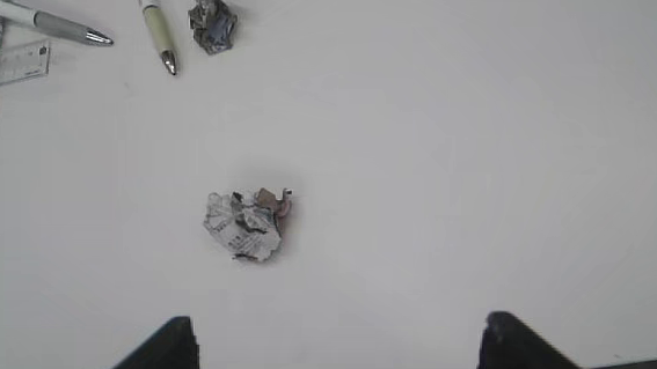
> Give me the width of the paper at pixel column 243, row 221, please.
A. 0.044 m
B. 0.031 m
A
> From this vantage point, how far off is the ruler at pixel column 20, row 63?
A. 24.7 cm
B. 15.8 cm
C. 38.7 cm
C
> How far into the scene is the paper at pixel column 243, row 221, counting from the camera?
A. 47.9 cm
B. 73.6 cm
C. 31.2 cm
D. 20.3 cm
C
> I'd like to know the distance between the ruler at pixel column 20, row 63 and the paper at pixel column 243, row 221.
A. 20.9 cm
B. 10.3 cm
A
